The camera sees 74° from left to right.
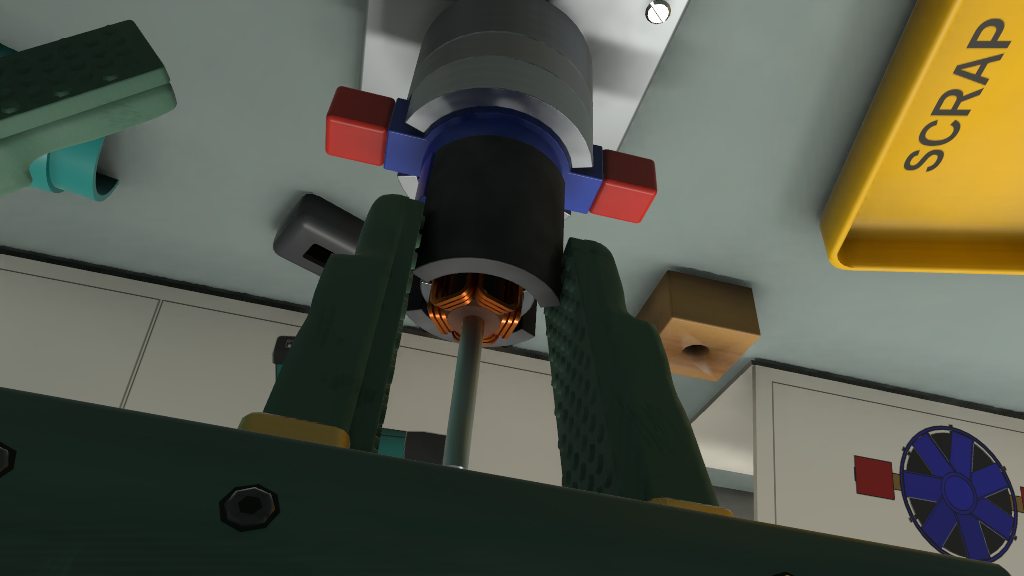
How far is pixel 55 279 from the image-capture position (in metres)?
0.310

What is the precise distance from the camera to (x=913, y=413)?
34.7 cm

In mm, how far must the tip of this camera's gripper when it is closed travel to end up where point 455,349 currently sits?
192

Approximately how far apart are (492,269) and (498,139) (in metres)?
0.037

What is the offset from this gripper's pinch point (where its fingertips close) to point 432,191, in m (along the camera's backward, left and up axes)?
(0.002, 0.012, 0.014)

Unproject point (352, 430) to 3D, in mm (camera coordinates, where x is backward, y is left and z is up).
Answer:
(-85, 20, -18)

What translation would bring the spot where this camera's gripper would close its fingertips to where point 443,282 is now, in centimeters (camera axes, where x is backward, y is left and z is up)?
(-0.2, 1.0, -0.6)

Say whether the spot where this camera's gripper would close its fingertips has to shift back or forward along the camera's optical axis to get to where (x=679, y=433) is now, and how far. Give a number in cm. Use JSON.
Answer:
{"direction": "back", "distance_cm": 5.2}

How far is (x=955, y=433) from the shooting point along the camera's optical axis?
0.348m

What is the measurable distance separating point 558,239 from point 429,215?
0.029 meters

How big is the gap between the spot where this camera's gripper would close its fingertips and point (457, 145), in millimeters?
27

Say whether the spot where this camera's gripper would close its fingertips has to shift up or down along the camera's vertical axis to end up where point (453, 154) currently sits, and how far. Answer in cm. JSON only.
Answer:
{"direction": "up", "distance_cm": 2.3}

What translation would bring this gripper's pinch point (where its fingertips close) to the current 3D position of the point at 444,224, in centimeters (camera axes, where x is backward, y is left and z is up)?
(1.2, 0.8, 0.6)

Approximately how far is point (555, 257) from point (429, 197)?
0.101ft

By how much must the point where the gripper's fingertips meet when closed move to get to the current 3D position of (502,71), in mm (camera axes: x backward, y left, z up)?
(-15, -3, 46)

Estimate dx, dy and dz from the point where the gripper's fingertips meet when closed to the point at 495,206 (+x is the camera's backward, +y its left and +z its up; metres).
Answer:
(0.011, -0.002, 0.010)

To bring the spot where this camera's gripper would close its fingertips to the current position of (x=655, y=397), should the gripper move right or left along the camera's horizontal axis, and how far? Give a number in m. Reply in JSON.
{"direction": "right", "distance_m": 0.028}

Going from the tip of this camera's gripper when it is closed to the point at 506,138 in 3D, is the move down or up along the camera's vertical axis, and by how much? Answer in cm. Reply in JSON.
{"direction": "up", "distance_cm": 2.7}

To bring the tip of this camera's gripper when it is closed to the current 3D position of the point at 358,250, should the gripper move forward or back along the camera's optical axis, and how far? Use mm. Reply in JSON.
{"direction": "back", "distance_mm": 29}

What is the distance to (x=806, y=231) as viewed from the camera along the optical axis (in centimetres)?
26.9
